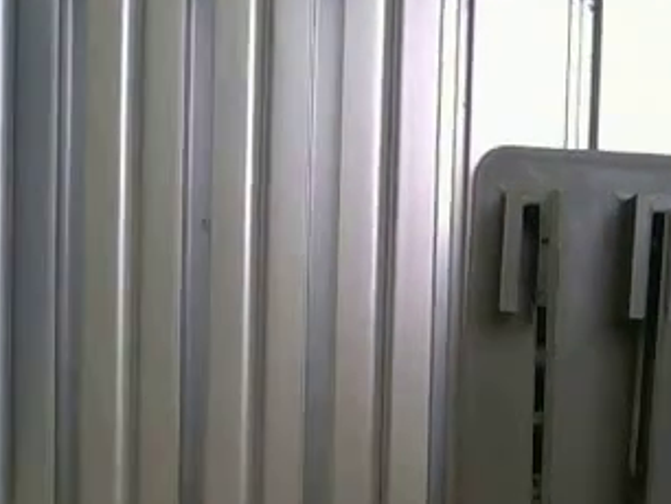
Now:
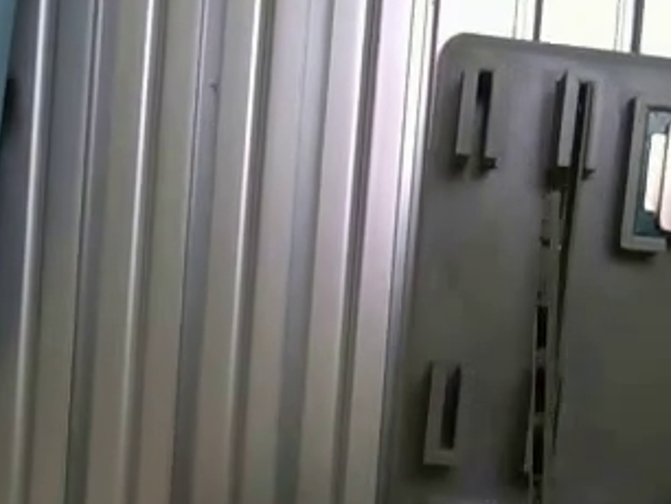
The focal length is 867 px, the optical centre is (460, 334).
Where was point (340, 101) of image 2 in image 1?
[356, 236]
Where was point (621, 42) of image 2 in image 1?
out of view
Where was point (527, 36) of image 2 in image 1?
[582, 139]
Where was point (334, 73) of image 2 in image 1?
[346, 202]
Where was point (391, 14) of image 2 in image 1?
[412, 125]
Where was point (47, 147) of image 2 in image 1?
[11, 311]
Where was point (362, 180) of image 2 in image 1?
[387, 331]
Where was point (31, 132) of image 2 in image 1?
out of view
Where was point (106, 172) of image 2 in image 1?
[82, 335]
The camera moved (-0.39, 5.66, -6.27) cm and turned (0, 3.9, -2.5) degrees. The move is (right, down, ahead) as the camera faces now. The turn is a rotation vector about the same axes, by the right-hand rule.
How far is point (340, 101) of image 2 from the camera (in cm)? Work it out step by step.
In image 1: (356, 236)
Lens distortion: small
Without the rotation = (356, 236) rotated by (0, -3.9, 2.5) degrees = (300, 229)
Disparity in y = 229 - 101 = 128 px
Pixels from centre = 229 - 334 = -105 px
Depth = (focal length × move down - pixels from centre × move ahead) / disparity = (867 × 5.66 - (-105) × (-6.27)) / 128 = (4907.22 - 658.35) / 128 = 4248.87 / 128 = 33.2 cm
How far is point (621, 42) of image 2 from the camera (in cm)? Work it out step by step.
In image 1: out of view, so can't triangulate
Depth ≈ 33.7 cm
